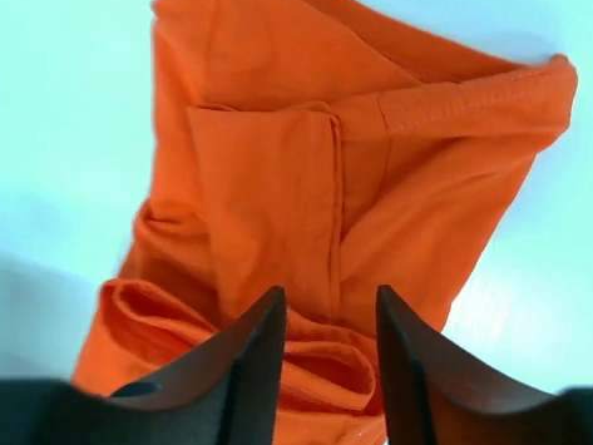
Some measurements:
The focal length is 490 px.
Q1. Forward gap along the gripper's pointing direction between gripper tips and the orange cloth near (346, 151)? I need it in centimetres.
A1. 12.4

Q2. What's the lateral misalignment of the orange cloth near (346, 151) relative to the jaws? I need it in centimetres. Use signs: + is right.
A2. 0.7

